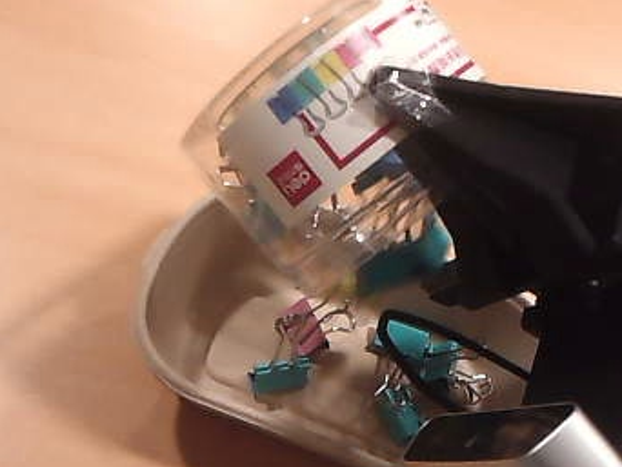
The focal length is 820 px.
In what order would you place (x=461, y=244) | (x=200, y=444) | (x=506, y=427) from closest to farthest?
1. (x=506, y=427)
2. (x=461, y=244)
3. (x=200, y=444)

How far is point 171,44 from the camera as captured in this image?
50.4 centimetres

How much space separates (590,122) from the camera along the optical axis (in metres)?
0.242

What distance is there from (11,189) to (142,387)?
12.4 cm

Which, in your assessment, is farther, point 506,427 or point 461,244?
point 461,244

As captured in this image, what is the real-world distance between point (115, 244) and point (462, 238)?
21.1 cm

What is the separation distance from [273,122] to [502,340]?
0.613 feet

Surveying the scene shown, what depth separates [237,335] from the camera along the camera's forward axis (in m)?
0.398

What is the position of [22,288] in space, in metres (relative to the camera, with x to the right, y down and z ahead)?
(-0.131, 0.025, 0.398)

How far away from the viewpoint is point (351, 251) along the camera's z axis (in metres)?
0.259

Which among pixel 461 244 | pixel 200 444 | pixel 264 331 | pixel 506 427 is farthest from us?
pixel 264 331

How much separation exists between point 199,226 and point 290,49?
0.482 ft

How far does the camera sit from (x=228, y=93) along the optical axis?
25.9 cm

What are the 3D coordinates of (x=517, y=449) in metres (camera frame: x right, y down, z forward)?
(0.053, 0.056, 0.208)

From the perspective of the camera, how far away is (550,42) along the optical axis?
0.580 meters

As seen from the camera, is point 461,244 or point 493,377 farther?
point 493,377

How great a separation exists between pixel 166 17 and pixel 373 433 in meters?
0.286

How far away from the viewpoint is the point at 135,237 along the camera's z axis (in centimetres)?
42.4

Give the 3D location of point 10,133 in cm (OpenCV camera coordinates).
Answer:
(-15.3, -5.1, 44.6)

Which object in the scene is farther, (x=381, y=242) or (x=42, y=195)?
(x=42, y=195)

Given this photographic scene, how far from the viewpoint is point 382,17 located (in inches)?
9.80

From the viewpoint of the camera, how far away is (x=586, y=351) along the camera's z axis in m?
0.244

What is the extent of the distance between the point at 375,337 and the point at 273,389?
5.7 centimetres
